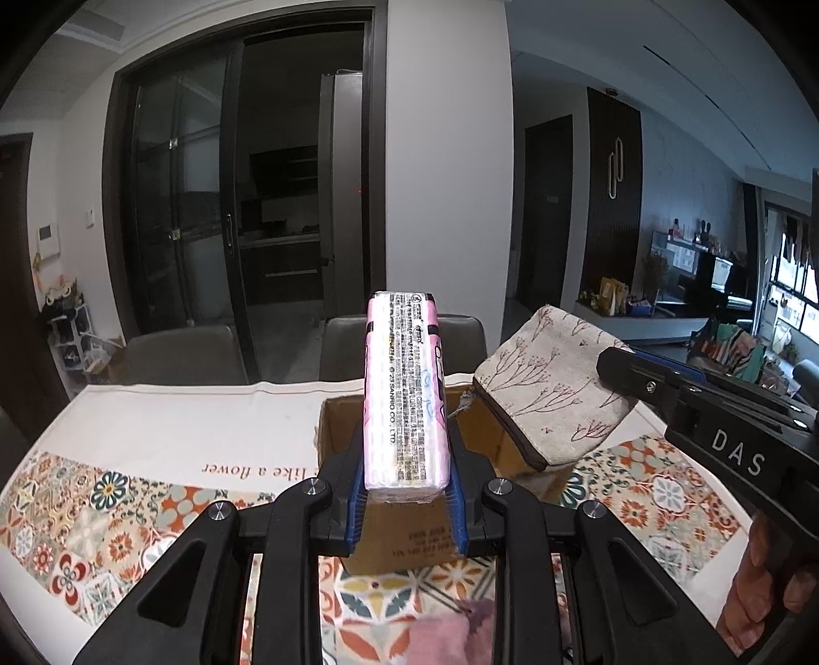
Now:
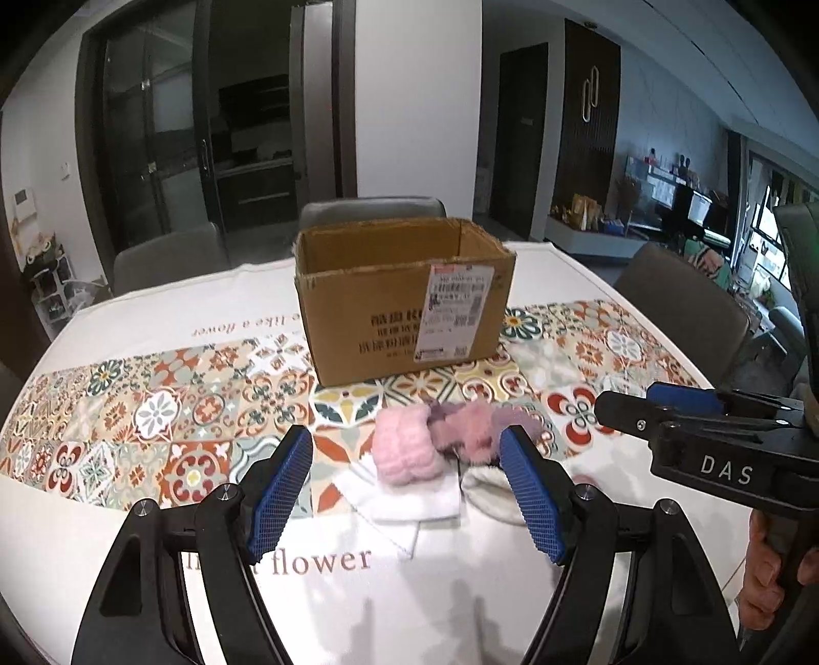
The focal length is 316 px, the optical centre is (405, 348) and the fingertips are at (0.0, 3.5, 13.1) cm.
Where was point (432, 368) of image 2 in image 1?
[470, 557]
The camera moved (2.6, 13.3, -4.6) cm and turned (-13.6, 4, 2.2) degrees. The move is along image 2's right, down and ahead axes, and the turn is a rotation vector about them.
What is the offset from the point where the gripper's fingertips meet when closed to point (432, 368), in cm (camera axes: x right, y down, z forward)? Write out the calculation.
Same point in image 1: (470, 557)
Lens distortion: too large to triangulate
Depth by eye ≈ 39.2 cm
Right of the camera = (x − centre x) × depth ÷ focal length = (432 − 405) × 39.2 ÷ 316 = 3.3 cm
Down from the camera = (y − centre y) × depth ÷ focal length = (368 − 348) × 39.2 ÷ 316 = 2.5 cm
Offset = (right, down, depth) − fingertips = (3.3, 2.5, 39.2) − (0.0, 3.5, 13.1) = (3.3, -1.0, 26.1) cm
Between the fingers? no
